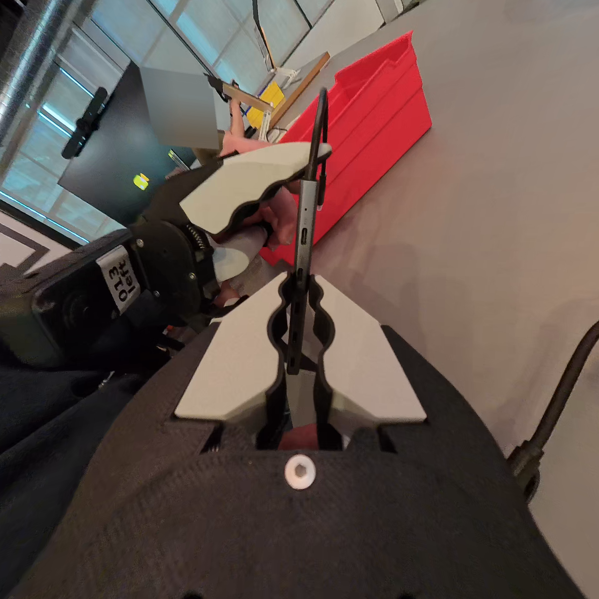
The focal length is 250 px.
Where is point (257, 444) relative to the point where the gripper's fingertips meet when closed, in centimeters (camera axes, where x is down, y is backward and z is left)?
(14.4, -7.2, 3.8)

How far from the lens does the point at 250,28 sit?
369.0 cm

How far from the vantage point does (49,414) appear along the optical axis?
0.225 meters

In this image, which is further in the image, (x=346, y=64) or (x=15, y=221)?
(x=346, y=64)

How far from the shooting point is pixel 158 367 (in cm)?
43.8

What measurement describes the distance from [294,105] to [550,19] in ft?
4.578

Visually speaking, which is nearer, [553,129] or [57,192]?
[553,129]

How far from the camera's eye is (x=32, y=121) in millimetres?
3594

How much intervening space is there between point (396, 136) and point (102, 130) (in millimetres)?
3903

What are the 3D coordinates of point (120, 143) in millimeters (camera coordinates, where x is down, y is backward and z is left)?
(-1848, -2969, 2117)

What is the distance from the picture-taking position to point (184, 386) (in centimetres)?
7.1

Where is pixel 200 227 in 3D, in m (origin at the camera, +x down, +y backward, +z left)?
(-0.044, -0.156, 0.062)

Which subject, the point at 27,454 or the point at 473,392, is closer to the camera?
the point at 473,392

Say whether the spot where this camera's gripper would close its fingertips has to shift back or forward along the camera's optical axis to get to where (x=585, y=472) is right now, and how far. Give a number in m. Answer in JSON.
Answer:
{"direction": "back", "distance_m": 0.044}

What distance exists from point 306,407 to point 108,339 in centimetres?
29.3

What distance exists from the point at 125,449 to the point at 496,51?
53.0cm

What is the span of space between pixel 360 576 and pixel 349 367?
0.148 ft

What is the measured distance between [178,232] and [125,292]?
0.057 meters

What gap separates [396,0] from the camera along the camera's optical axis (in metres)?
3.547

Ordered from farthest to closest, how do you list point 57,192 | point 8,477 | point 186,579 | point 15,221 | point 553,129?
point 57,192
point 15,221
point 553,129
point 8,477
point 186,579

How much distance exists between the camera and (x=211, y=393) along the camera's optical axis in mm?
69

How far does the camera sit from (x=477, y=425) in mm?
62

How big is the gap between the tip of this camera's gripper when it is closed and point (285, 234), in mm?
81

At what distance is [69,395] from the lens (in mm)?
247

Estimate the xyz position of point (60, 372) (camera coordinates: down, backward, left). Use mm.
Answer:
(79, -270, 256)

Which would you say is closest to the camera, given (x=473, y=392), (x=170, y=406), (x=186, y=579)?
(x=186, y=579)

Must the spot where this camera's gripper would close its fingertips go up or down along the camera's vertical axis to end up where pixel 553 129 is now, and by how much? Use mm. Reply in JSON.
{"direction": "up", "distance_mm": 126}
